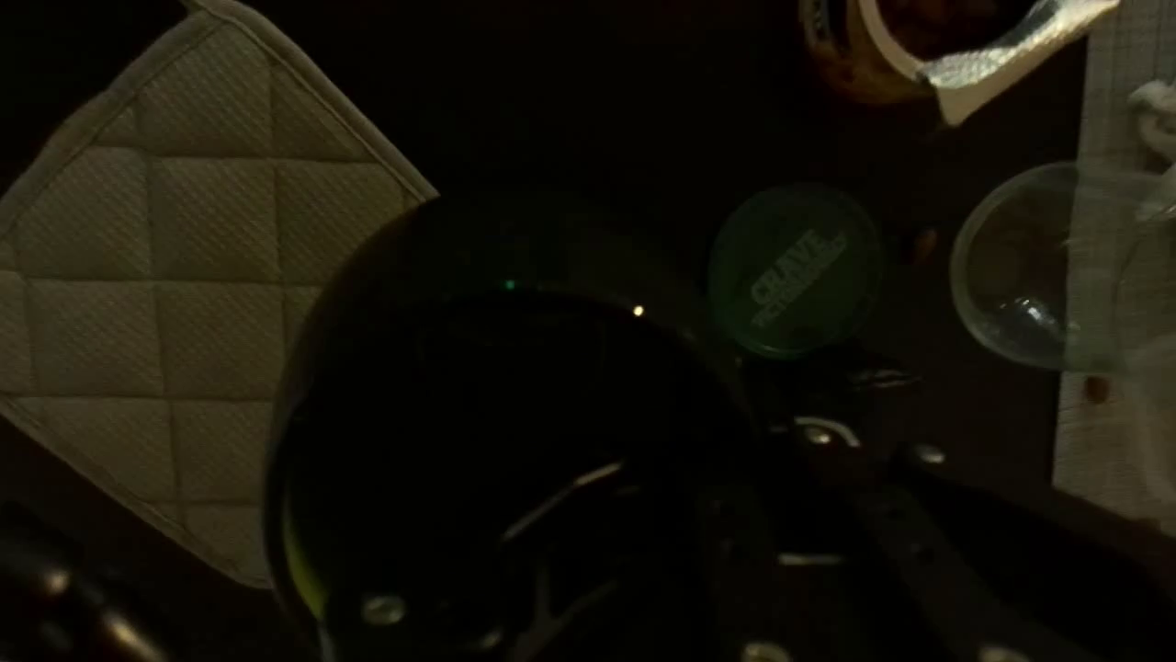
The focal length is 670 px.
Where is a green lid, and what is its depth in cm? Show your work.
Position in the image: (796, 271)
Edges: (706, 271), (884, 271)
Apparent size = 884 - 706 = 178 px
Actual size ≈ 9.0 cm
Distance from the camera = focal length * actual size / apparent size = 670 * 9.0 / 178 = 33.9 cm
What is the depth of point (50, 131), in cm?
28.7
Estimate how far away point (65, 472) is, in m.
0.32
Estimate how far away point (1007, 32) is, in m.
0.25
